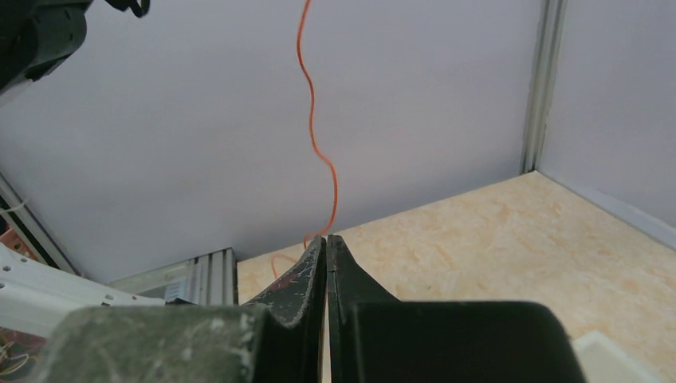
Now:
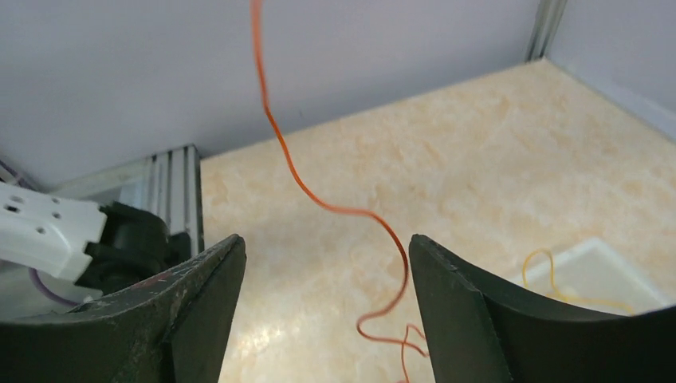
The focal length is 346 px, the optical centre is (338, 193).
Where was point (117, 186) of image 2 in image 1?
[163, 285]
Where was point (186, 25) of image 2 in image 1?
[239, 153]
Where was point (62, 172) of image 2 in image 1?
[116, 272]
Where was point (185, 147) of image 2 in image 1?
[224, 250]
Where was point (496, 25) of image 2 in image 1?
[490, 146]
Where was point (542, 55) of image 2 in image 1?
[533, 169]
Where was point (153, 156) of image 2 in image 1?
[195, 258]
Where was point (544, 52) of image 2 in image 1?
[534, 166]
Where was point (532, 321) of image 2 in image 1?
on the gripper
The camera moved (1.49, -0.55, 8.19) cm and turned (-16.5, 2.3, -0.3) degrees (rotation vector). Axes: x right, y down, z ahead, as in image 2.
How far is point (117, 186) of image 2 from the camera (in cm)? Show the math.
Same point in image 1: (163, 285)
Lens distortion: small
With the camera's turn undone = (163, 285) rotated by (16.5, -2.3, 0.3) degrees = (151, 183)
Parallax in x = 151 - 117 = 34 px
Pixels from centre = 151 - 338 = -187 px
Depth = (focal length × move right - pixels from centre × move ahead) / parallax = (346 × 1.49 - (-187) × 8.19) / 34 = (515.54 - (-1531.53)) / 34 = 2047.07 / 34 = 60.2 cm
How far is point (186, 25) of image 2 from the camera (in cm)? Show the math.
Same point in image 1: (239, 153)
Lens distortion: small
With the camera's turn undone = (239, 153) rotated by (16.5, -2.3, 0.3) degrees = (216, 44)
Parallax in x = 216 - 186 = 30 px
Pixels from centre = 216 - 338 = -122 px
Depth = (focal length × move right - pixels from centre × move ahead) / parallax = (346 × 1.49 - (-122) × 8.19) / 30 = (515.54 - (-999.18)) / 30 = 1514.72 / 30 = 50.5 cm
